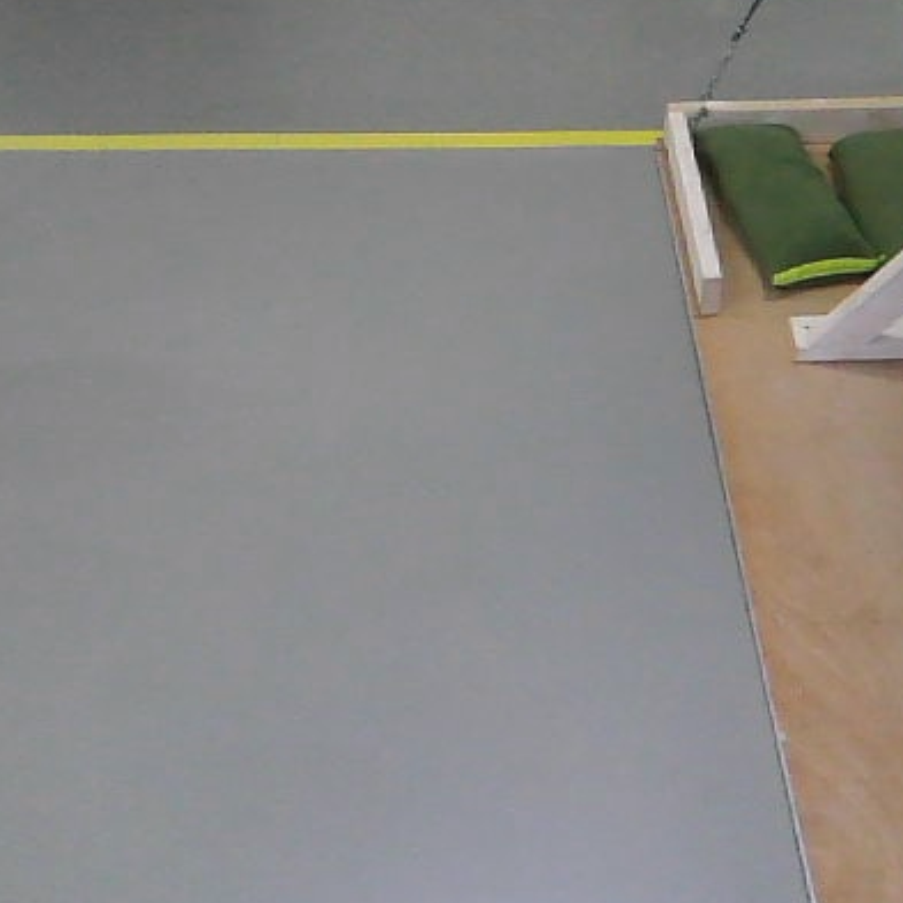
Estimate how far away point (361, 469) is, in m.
1.735
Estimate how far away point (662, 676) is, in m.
1.491
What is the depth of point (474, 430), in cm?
178.9
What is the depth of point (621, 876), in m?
1.328
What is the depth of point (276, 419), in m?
1.810
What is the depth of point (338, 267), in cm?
203.4
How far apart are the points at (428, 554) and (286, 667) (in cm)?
26.2
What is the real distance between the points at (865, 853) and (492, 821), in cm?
44.1
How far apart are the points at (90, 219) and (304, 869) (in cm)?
140.8
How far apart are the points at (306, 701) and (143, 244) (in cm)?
109.5
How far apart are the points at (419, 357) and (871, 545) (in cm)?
79.2
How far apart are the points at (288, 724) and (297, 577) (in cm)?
23.7
